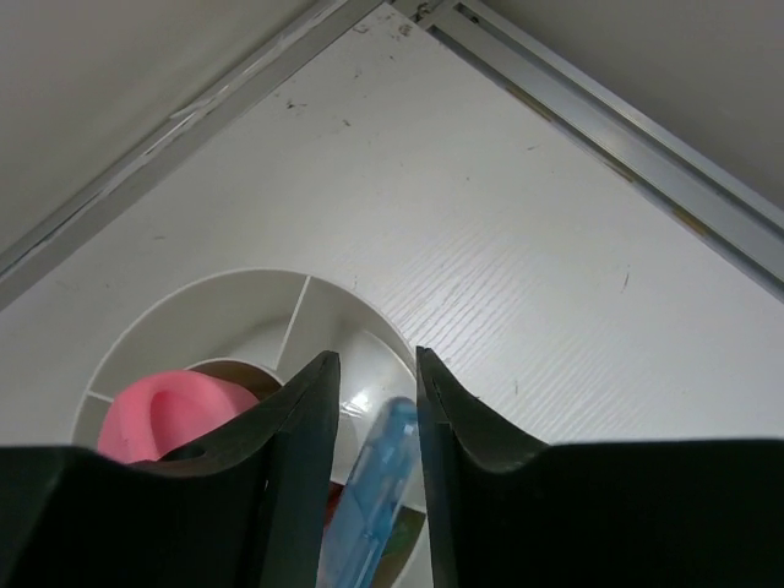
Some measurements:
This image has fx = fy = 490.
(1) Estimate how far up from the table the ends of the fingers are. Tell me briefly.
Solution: I'd estimate 5.3 inches.
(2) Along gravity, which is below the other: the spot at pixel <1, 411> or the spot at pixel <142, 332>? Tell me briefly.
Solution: The spot at pixel <1, 411> is lower.
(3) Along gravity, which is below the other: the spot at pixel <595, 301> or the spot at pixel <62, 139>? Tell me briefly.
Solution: It's the spot at pixel <595, 301>.
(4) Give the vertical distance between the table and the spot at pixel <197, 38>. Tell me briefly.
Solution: Its height is 1.1 inches.
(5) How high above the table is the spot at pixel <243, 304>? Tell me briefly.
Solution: It's 2.8 inches up.
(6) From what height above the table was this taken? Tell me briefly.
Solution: The camera is at 11.1 inches.
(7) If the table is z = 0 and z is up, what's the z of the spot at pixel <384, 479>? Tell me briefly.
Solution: It's 4.7 inches up.
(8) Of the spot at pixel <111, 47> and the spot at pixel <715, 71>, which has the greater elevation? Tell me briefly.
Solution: The spot at pixel <111, 47> is higher.
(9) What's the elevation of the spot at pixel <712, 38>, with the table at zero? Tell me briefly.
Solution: Its height is 1.9 inches.
